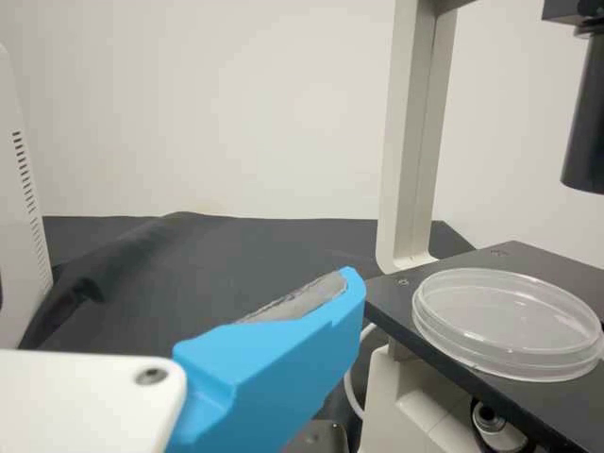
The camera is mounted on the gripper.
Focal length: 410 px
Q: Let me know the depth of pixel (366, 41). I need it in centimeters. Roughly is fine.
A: 85 cm
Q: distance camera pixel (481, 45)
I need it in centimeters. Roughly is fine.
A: 82 cm
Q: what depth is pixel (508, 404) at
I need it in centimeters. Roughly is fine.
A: 17 cm
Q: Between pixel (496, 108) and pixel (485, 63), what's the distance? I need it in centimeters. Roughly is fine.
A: 9 cm
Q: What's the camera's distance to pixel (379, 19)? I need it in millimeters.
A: 838 mm
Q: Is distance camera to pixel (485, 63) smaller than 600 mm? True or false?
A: False
